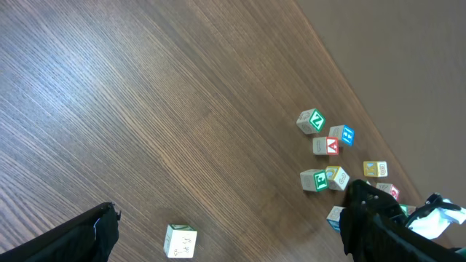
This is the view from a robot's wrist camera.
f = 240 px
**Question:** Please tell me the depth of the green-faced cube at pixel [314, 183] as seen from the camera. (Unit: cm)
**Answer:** 37.0

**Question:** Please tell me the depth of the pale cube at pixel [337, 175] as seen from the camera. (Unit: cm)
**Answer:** 39.2

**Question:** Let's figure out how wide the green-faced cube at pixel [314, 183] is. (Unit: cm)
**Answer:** 3.9

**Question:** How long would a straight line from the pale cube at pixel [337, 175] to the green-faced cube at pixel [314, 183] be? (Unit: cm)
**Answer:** 5.1

